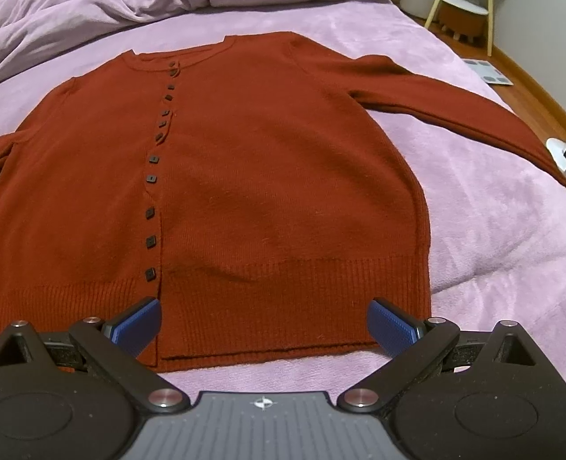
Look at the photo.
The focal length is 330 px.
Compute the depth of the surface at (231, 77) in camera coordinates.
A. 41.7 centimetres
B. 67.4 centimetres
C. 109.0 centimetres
A. 41.7 centimetres
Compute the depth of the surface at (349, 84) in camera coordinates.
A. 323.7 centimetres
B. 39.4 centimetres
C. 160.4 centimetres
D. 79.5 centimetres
B. 39.4 centimetres
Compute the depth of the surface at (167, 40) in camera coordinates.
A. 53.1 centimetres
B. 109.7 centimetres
A. 53.1 centimetres
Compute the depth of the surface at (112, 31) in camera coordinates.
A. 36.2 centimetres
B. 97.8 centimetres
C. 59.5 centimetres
C. 59.5 centimetres
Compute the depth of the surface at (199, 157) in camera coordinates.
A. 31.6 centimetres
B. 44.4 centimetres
A. 31.6 centimetres
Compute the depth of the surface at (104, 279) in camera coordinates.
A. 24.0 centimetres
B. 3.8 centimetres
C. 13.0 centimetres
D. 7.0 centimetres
A. 24.0 centimetres
